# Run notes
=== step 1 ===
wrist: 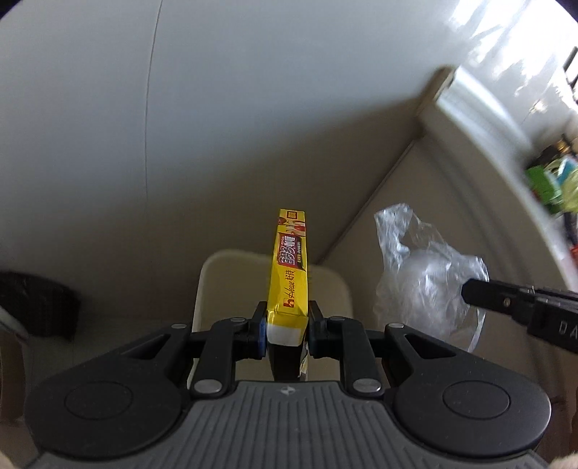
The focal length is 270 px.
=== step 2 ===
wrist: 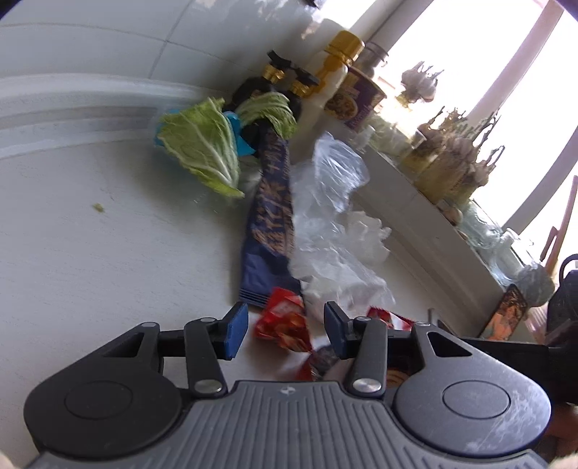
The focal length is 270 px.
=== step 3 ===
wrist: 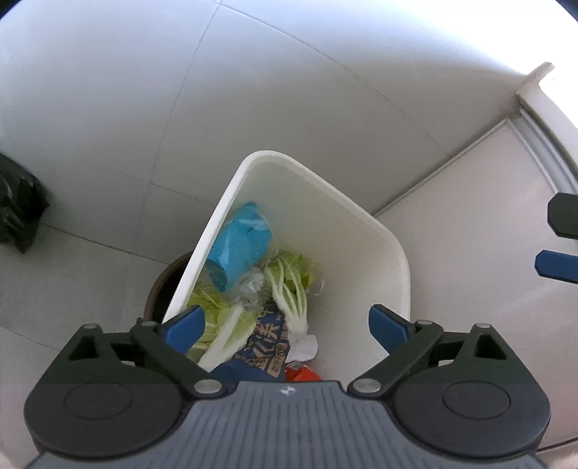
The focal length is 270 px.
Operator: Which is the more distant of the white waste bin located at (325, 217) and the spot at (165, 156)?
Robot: the spot at (165, 156)
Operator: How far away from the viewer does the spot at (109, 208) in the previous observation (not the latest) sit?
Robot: 149 mm
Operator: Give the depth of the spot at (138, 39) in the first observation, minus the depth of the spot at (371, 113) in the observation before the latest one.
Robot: -257 mm
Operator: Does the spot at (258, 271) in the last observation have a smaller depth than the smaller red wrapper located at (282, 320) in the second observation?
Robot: no
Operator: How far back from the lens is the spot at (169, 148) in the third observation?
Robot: 309 mm
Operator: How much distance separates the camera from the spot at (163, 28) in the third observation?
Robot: 174 mm
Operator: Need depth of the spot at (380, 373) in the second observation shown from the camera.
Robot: 63 mm
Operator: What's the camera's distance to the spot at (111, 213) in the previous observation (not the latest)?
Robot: 148 mm
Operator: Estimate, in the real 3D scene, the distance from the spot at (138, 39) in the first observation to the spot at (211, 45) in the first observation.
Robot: 70 mm
